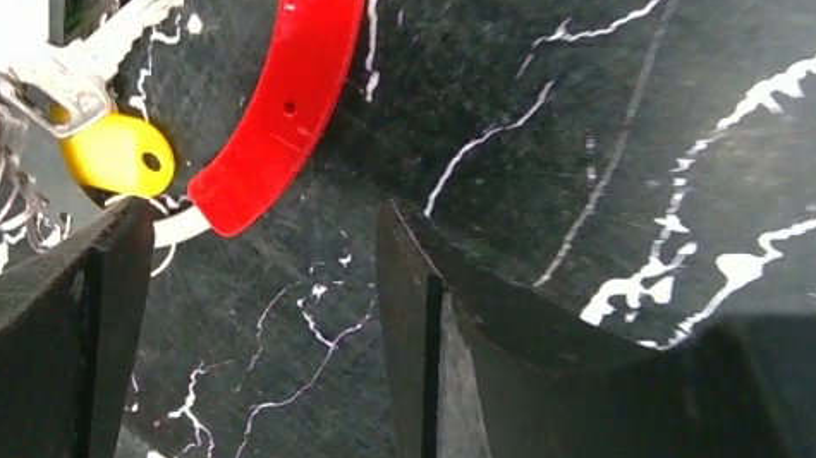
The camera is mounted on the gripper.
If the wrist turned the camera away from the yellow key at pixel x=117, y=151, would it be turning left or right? right
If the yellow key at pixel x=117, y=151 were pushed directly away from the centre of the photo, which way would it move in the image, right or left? left
